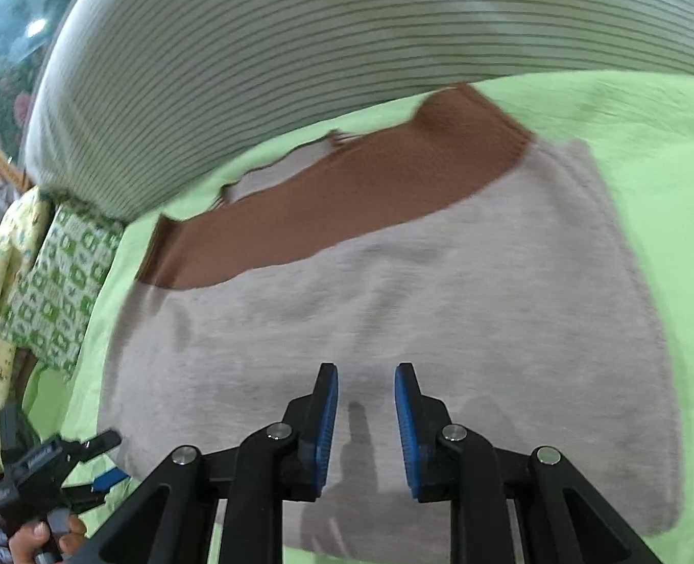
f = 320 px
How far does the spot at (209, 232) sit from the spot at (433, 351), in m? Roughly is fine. Roughly 0.24 metres.
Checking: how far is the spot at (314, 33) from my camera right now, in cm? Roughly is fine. Roughly 20 centimetres.
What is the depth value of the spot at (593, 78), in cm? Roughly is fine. Roughly 16 centimetres.
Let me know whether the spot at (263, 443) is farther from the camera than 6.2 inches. No.
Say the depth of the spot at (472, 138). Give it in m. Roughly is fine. Roughly 0.19 metres.
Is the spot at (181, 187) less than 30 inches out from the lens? Yes.
